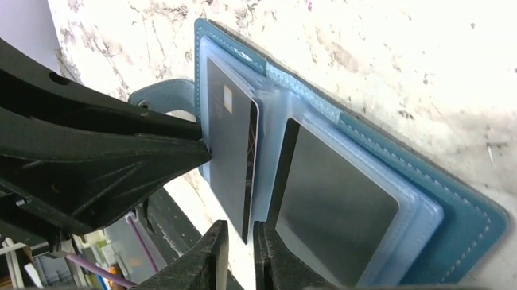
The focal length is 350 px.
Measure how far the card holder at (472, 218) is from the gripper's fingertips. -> 8.7 cm.
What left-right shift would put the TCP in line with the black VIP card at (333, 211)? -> Right by 3.5 cm.
